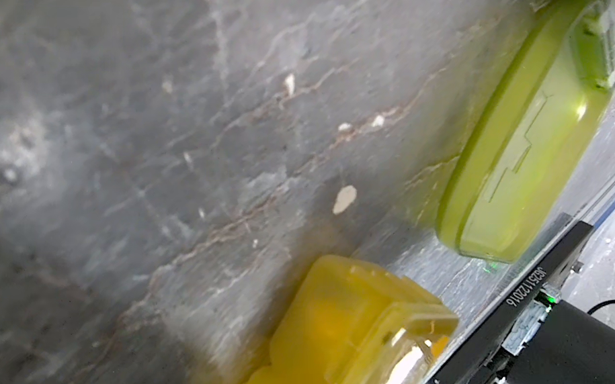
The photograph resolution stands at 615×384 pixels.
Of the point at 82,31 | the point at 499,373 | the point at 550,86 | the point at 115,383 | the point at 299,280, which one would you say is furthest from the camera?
the point at 499,373

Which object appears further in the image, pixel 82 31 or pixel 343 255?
pixel 343 255

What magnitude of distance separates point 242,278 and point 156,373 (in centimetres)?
2.3

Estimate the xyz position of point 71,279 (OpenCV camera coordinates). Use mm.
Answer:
(-31, 11, 55)

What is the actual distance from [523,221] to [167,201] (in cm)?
16.9

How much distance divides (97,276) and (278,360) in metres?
0.051

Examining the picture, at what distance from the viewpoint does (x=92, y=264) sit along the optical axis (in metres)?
0.057

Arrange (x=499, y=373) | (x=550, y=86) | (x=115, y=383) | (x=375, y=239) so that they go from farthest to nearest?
(x=499, y=373)
(x=550, y=86)
(x=375, y=239)
(x=115, y=383)

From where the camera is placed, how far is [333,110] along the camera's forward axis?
8.4 centimetres

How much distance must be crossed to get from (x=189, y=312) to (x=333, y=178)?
0.038 metres

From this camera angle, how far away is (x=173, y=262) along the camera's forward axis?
6.9cm

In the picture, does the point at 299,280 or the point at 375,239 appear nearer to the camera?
the point at 299,280

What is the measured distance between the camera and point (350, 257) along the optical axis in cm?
11.9

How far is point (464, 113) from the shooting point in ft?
0.427

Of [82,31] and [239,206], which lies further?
[239,206]

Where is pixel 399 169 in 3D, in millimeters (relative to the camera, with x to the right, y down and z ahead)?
(20, -5, 116)

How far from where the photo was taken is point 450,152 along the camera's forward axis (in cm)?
13.6

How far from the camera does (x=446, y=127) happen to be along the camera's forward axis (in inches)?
4.97

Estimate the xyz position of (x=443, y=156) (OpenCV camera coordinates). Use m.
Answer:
(0.035, -0.009, 0.133)

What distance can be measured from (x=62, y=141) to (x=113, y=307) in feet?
0.091

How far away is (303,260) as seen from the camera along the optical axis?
10.1 cm

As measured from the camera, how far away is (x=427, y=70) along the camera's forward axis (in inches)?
4.09

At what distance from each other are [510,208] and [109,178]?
0.162 meters
